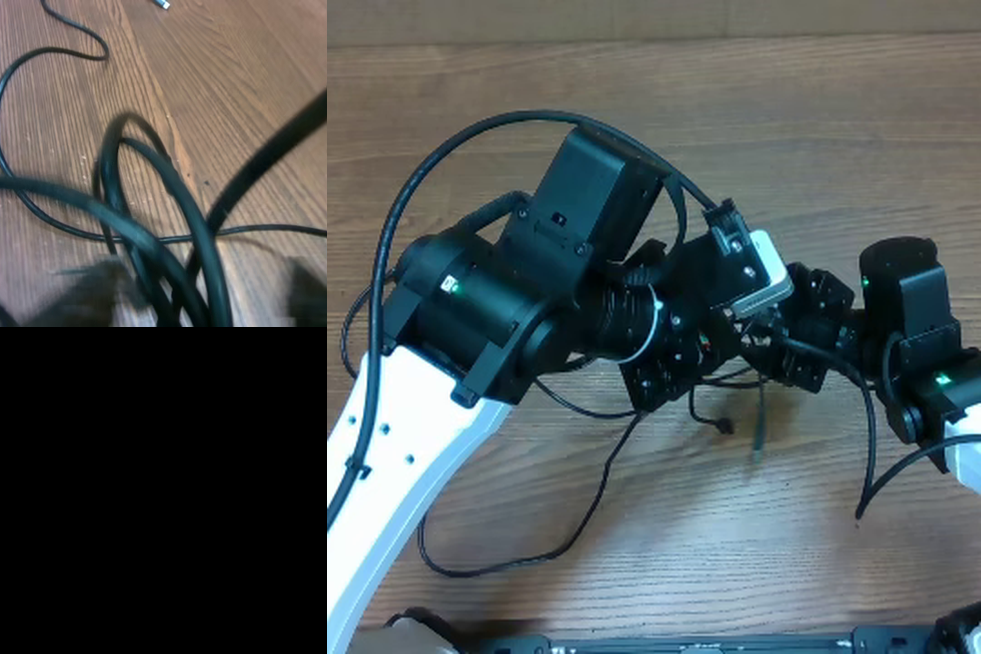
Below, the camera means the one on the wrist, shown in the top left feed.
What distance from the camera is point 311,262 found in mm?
248

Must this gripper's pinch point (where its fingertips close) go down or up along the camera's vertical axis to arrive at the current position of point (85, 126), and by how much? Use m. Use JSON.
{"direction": "up", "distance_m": 0.070}

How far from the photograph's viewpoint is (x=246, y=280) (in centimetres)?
23.5

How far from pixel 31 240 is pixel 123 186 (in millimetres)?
80

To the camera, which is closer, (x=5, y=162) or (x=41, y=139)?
(x=5, y=162)

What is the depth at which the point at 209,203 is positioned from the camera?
0.879ft

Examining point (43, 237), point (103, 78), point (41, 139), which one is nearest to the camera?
point (43, 237)

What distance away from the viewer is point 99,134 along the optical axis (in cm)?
29.5

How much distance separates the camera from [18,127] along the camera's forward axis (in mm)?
288

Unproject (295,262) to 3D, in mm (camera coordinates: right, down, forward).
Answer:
(117, 88, 247)

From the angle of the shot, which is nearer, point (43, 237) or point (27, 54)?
point (43, 237)

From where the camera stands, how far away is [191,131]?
309 mm

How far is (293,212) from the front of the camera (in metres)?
0.273

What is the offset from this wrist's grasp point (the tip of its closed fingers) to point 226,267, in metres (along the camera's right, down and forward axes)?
(0.038, 0.052, 0.146)

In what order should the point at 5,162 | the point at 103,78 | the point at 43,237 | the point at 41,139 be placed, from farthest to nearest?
the point at 103,78
the point at 41,139
the point at 5,162
the point at 43,237

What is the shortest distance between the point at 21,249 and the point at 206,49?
0.308 metres

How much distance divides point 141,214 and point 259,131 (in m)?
0.163

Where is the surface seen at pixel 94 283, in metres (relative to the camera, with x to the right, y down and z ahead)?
(-0.016, 0.029, 0.074)

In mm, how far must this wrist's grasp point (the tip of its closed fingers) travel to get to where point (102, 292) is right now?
34

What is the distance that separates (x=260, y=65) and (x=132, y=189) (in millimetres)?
251

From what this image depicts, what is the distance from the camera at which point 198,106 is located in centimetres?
33.0

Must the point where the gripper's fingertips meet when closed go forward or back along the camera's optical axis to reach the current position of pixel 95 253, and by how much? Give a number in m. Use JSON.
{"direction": "forward", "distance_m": 0.143}

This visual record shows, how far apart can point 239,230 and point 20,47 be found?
30.0 centimetres

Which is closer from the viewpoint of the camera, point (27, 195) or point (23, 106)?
point (27, 195)

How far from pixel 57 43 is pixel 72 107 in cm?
9.8

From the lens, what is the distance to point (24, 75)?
0.322m

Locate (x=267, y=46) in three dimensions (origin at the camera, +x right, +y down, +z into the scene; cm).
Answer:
(15.1, -17.1, 41.1)
